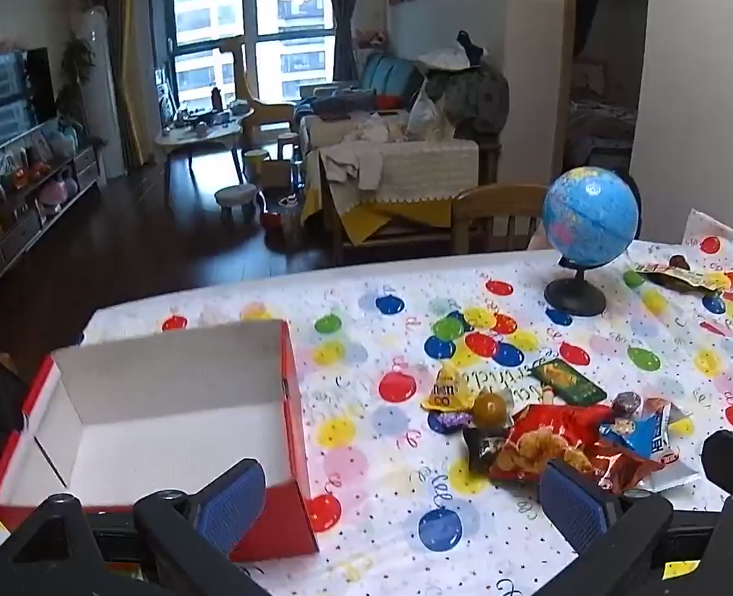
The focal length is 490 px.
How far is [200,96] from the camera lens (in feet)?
15.310

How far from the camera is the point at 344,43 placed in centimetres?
454.7

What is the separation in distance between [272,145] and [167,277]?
2.362 metres

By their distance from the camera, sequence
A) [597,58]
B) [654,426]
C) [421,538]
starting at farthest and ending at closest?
[597,58] → [654,426] → [421,538]

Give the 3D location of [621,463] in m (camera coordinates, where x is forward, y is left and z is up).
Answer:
(0.377, -0.224, -0.143)

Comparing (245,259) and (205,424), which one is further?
(245,259)

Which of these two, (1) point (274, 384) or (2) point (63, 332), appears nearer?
(1) point (274, 384)

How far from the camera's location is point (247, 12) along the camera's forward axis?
4.323 metres

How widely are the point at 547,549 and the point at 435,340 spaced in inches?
12.72

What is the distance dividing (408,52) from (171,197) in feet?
7.225

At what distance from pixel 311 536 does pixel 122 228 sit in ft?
10.942

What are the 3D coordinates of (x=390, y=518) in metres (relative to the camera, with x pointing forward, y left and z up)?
(0.413, -0.019, -0.197)

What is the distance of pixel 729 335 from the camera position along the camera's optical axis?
60.0 cm

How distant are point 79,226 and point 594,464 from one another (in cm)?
383.5

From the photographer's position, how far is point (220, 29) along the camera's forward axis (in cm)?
438.2

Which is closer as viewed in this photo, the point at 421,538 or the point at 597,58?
the point at 421,538

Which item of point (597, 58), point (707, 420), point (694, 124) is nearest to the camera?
point (707, 420)

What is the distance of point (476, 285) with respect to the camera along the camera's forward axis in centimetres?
76.1

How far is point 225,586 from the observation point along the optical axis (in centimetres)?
6.2

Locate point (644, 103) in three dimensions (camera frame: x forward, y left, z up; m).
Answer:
(1.185, -0.782, 0.582)

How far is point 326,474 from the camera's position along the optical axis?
0.462 metres

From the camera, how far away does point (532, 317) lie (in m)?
0.680

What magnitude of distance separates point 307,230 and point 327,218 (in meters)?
0.349
